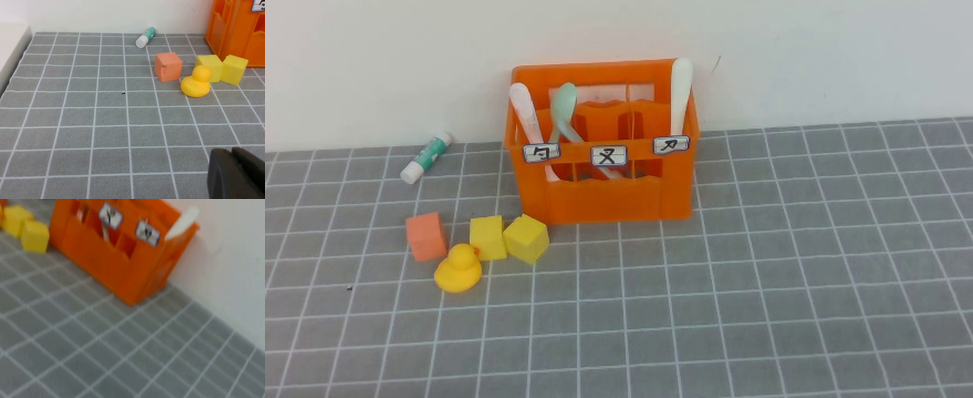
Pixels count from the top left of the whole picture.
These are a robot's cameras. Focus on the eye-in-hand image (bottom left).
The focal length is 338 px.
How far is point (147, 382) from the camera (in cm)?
45.1
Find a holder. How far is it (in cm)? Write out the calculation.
Position in the image: (118, 250)
Edges: (61, 252), (183, 252)
Span in pixels = 183 - 61 = 122 px
Physical span ~ 20.4 cm
Depth = focal length * physical span / span in pixels = 338 * 20.4 / 122 = 56.5 cm
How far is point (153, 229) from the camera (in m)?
0.477
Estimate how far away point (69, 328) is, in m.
0.462
